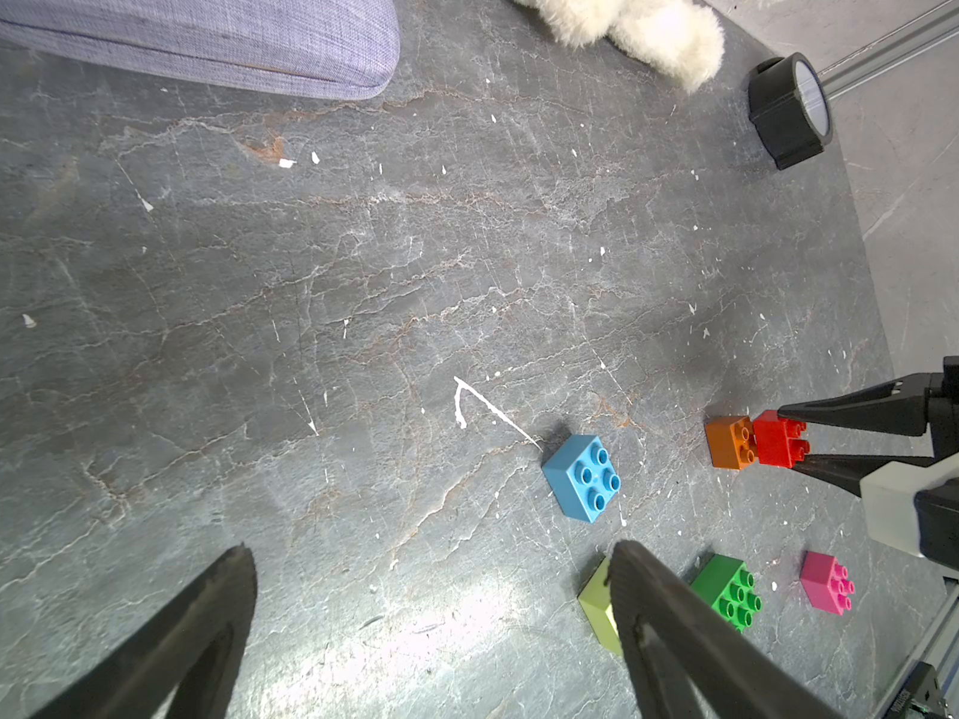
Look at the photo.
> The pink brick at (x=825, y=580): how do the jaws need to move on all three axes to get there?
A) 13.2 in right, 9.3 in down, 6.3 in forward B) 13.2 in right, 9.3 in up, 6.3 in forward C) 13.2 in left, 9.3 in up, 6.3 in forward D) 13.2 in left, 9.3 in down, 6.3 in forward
A
